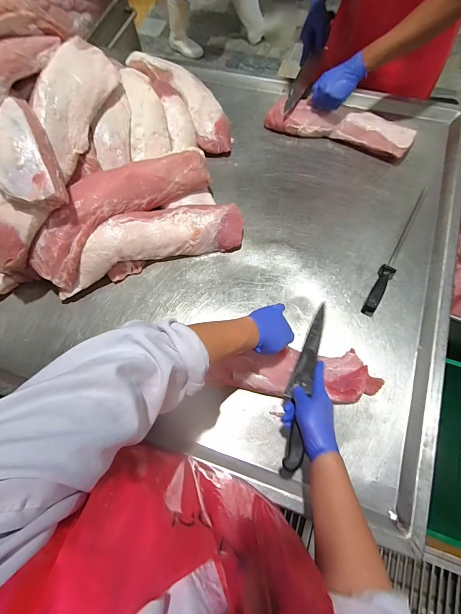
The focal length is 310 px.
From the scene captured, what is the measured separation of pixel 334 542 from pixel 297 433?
0.512 ft

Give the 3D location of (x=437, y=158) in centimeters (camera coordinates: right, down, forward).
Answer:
(57.5, -41.2, 85.1)

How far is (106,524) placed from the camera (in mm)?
240

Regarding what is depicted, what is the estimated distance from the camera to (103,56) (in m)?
0.73

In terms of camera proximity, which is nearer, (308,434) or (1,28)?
(308,434)

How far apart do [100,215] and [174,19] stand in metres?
2.14

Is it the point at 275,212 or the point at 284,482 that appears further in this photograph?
the point at 275,212

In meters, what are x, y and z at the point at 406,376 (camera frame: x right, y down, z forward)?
(0.382, 0.151, 0.665)

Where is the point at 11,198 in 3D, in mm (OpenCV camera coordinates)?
(-439, -217, 612)

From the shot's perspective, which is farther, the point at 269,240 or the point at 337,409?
the point at 269,240

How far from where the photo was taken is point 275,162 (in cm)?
89.7

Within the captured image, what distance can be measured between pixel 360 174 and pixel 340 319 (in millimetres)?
449

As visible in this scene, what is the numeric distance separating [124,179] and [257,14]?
7.164ft

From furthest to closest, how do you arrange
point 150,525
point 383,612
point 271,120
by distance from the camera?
point 271,120
point 383,612
point 150,525

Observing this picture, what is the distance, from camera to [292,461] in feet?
1.69

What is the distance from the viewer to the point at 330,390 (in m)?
0.64

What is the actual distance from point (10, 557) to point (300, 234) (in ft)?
2.56

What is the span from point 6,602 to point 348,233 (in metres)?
0.85

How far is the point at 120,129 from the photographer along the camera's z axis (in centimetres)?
76.0

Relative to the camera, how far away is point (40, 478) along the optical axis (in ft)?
0.73

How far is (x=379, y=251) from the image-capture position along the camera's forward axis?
0.76 meters

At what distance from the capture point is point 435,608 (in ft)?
4.09

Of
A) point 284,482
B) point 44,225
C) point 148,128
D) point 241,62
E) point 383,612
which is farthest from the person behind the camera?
point 241,62
